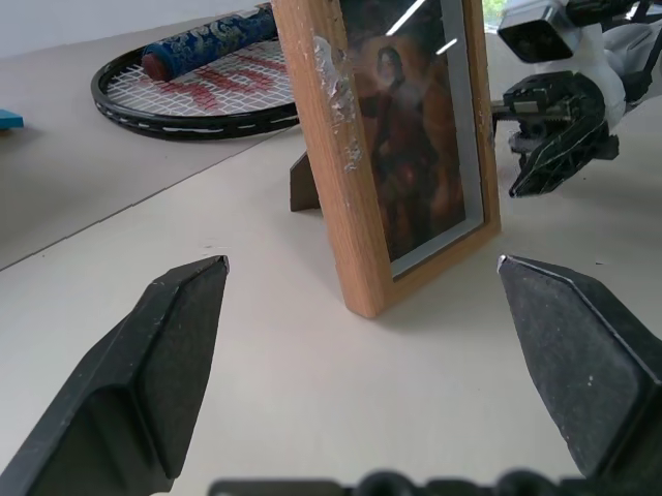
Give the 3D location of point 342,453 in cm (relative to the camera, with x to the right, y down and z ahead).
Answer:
(0.5, 7.8, 15.6)

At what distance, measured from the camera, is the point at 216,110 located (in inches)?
14.06

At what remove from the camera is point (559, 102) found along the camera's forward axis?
236 mm

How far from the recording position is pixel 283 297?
0.215 m

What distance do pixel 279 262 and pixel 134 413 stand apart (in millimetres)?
172

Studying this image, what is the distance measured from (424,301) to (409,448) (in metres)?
0.082

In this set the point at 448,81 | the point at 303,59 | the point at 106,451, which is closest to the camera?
the point at 106,451

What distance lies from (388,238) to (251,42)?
1.247 feet

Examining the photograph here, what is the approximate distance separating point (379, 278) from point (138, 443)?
141 mm

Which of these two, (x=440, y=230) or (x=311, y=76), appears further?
(x=440, y=230)

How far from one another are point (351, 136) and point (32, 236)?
0.202 metres

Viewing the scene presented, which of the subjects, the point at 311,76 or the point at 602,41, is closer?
the point at 311,76

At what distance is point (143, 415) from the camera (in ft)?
0.203

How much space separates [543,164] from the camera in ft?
0.761

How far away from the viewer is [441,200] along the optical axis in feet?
0.724

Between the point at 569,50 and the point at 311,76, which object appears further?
the point at 569,50

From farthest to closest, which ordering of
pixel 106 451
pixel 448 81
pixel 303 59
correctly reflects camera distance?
pixel 448 81, pixel 303 59, pixel 106 451

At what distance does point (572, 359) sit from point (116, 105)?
0.376 m

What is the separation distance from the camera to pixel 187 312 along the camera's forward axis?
0.076m

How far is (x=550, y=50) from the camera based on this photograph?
235 mm

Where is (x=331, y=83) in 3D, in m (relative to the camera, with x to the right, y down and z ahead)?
(0.000, -0.066, 0.160)

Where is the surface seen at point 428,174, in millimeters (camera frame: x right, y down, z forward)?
(51, -39, 213)

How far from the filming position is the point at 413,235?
21.2 centimetres
